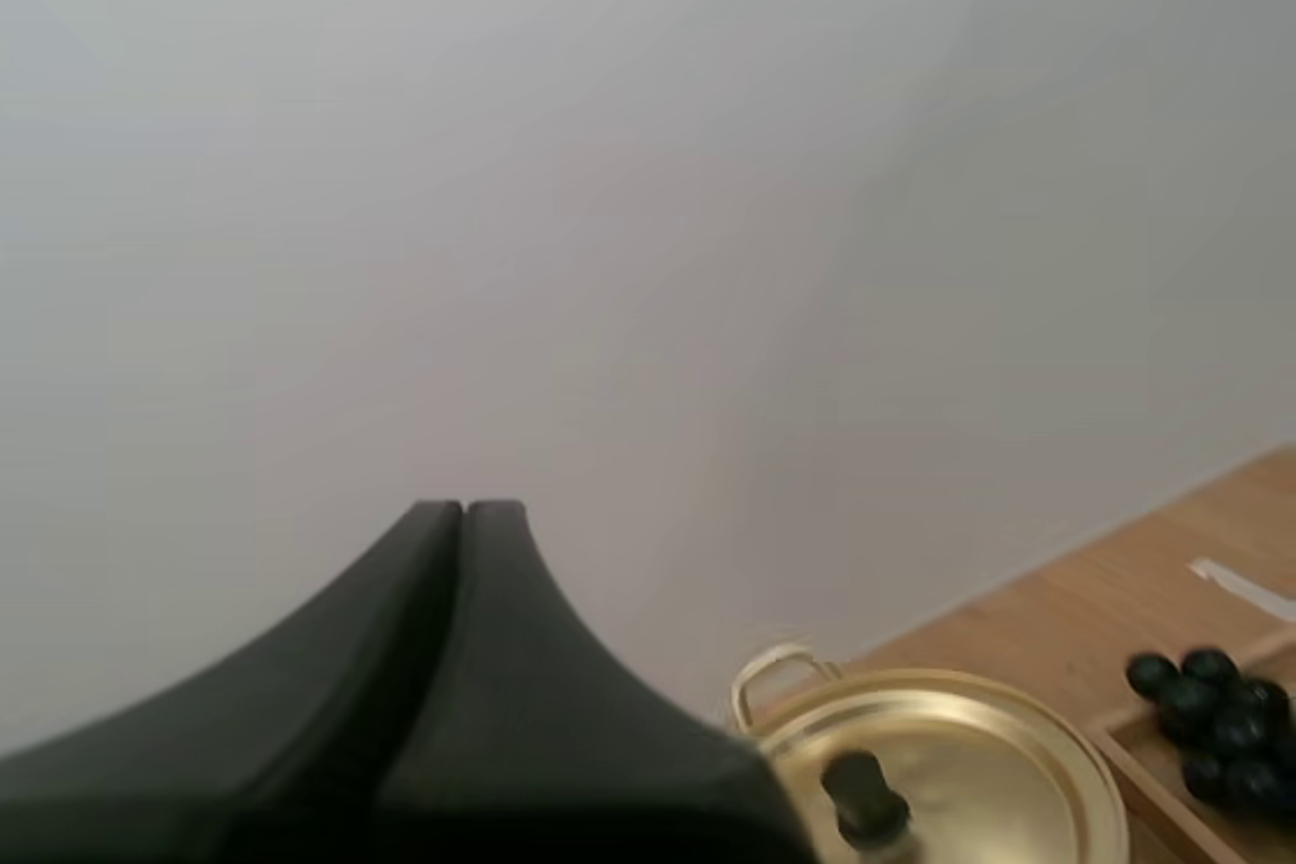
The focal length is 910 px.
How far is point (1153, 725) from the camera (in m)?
0.398
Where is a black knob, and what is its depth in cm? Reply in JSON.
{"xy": [869, 809], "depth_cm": 33.4}
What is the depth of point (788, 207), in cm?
50.6
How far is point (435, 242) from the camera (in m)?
0.489
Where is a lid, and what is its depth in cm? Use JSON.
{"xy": [920, 774], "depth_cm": 35.9}
